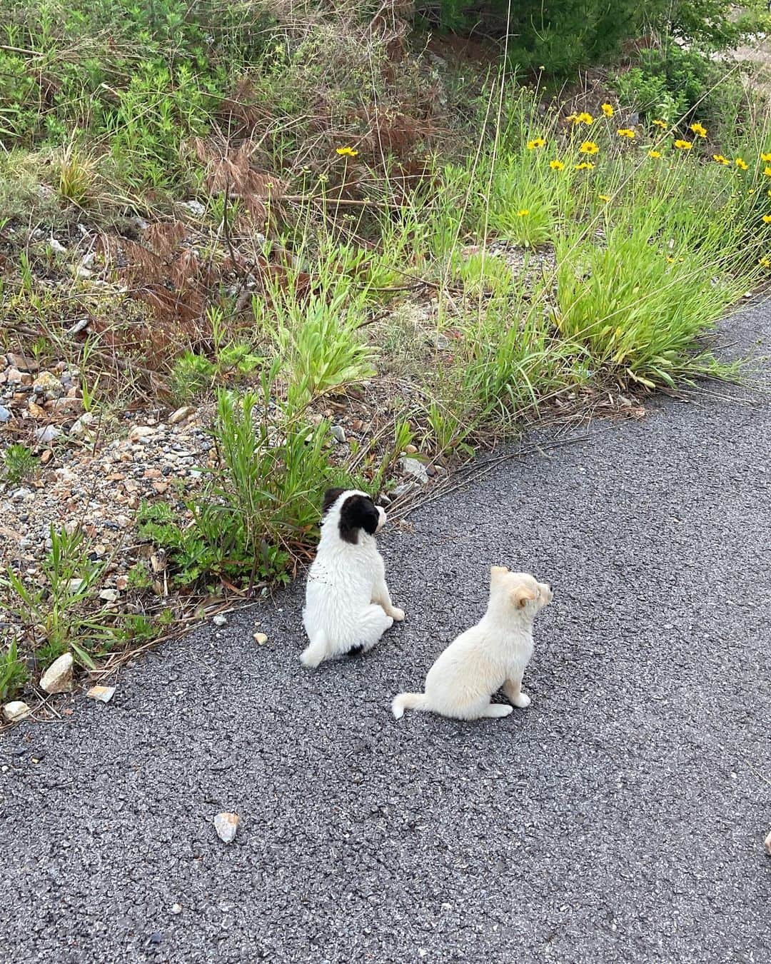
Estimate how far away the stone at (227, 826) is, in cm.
225.8
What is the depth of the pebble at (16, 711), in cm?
258.2
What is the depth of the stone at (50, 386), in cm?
384.6
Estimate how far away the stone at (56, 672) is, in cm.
266.2
